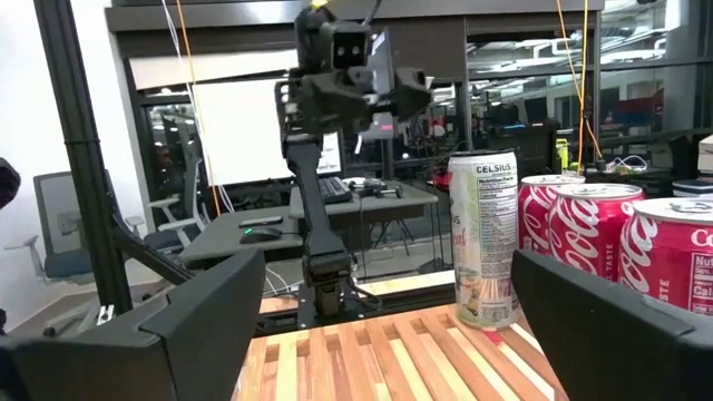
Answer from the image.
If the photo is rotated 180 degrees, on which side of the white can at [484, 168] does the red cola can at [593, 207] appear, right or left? left
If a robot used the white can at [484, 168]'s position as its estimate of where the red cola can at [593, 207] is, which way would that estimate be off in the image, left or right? left
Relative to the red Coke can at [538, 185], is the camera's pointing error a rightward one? no
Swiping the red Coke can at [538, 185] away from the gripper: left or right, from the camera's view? right
